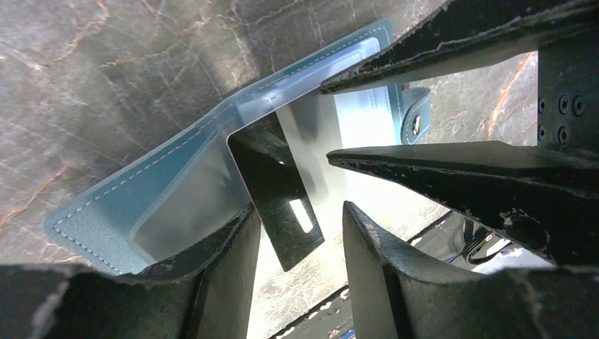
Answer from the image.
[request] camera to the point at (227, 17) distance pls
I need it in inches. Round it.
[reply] About 4 in.
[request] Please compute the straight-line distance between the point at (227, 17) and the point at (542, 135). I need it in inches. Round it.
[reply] About 5 in.
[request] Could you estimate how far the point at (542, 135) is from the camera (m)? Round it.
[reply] About 0.11 m.
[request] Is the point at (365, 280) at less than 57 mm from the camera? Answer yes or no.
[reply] No.
